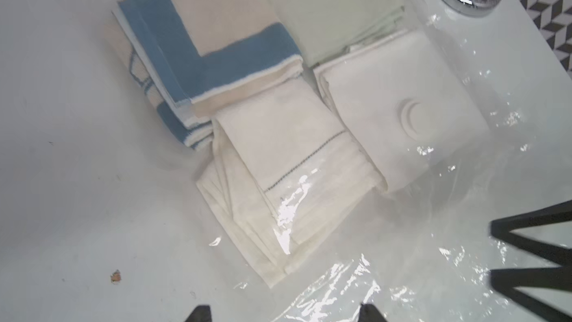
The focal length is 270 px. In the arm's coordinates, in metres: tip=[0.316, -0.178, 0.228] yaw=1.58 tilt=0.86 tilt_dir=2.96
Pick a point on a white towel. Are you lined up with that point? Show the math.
White towel: pixel (385, 97)
Spot straight below the gripper: (219, 275)
Offset right in the image ≈ 0.222 m
Offset up in the image ≈ 0.213 m
Image right, in the arm's axes = (cos(yaw), sin(yaw)) = (cos(1.58), sin(1.58)) = (-0.009, 1.000)
Image up, in the arm's axes = (-sin(yaw), cos(yaw)) = (-1.000, -0.009)
Move = offset right × image right + offset up × image up = 0.222 × (-0.009, 1.000) + 0.213 × (-1.000, -0.009) = (-0.215, 0.220) m
Goal = tip + move = (0.316, -0.178) + (-0.215, 0.220) = (0.101, 0.042) m
Distance to move = √((-0.215)² + 0.220²) = 0.308 m
Lined up (within 0.02 m)? 0.308 ≥ 0.02, so no
